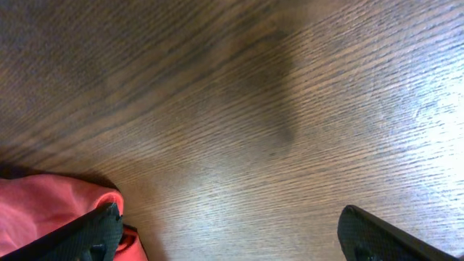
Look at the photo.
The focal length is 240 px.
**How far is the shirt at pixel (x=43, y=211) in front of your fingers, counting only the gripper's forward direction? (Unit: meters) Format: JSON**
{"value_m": 0.079}

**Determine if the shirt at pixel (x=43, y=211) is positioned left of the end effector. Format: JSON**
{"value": true}

